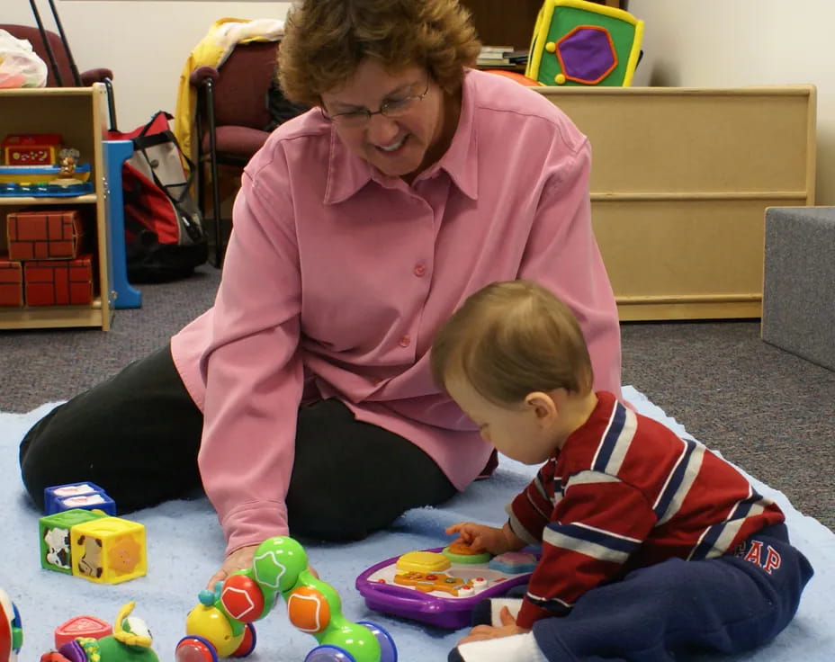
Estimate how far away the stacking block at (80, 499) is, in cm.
133.8
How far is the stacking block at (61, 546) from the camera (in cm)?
124.1
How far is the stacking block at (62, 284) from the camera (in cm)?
264.6
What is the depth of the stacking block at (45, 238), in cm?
261.9
